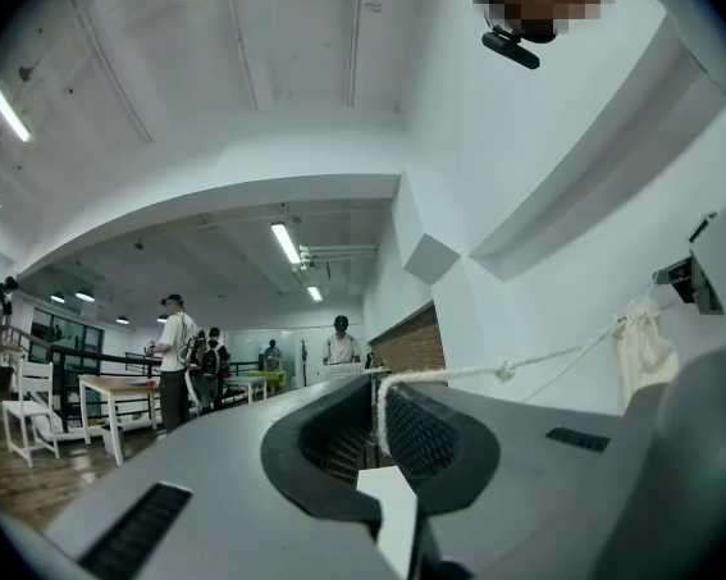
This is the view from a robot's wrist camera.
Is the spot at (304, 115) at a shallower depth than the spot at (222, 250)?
yes
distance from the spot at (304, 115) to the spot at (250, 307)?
A straight line from the spot at (304, 115) to the spot at (250, 307) would be 5.42 metres long.
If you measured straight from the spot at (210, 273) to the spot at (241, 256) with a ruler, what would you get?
As the crow flies, the spot at (210, 273) to the spot at (241, 256) is 1.49 metres.
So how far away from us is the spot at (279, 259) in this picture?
The camera's distance to the spot at (279, 259) comes out to 4.24 metres.
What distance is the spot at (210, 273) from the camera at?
From the lens, the spot at (210, 273) is about 4.47 metres away.
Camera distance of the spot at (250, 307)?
The camera's distance to the spot at (250, 307) comes out to 5.39 metres.
